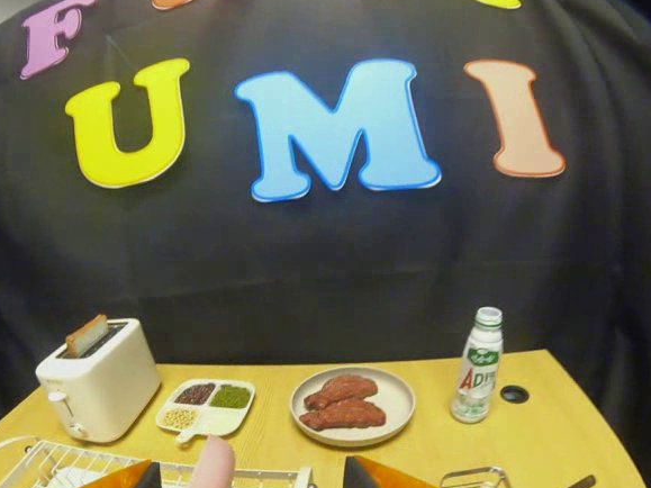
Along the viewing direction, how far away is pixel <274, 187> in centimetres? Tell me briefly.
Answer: 68.1 centimetres, roughly.
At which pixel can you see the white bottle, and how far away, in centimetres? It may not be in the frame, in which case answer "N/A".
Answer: <477, 364>, 44.7 centimetres
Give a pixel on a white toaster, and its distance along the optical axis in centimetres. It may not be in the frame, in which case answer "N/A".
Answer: <99, 379>, 42.6 centimetres
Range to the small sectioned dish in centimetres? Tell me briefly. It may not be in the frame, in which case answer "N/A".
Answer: Roughly 51.5 centimetres.
